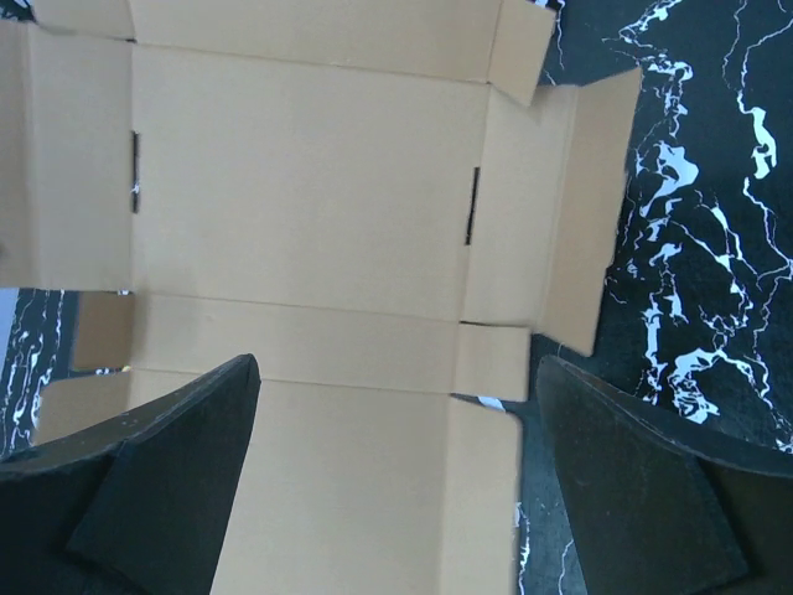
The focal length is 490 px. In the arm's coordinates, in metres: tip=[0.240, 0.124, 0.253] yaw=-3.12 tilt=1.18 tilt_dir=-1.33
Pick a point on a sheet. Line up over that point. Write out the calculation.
Sheet: at (311, 211)
Going straight down, the gripper lands at: (548, 401)
Offset right in the image ≈ -0.147 m
Offset up in the image ≈ 0.142 m
Image right, in the arm's axes = (cos(yaw), sin(yaw)) = (cos(-3.12), sin(-3.12)) = (-1.000, -0.022)
Image up, in the arm's axes = (-sin(yaw), cos(yaw)) = (0.022, -1.000)
Move = offset right × image right + offset up × image up = -0.147 × (-1.000, -0.022) + 0.142 × (0.022, -1.000) = (0.150, -0.139) m
New position = tip + move = (0.240, 0.124) + (0.150, -0.139) = (0.390, -0.015) m
Distance to move = √(0.150² + (-0.139)²) = 0.205 m
Lined up before moving (within 0.02 m)? 0.205 ≥ 0.02, so no
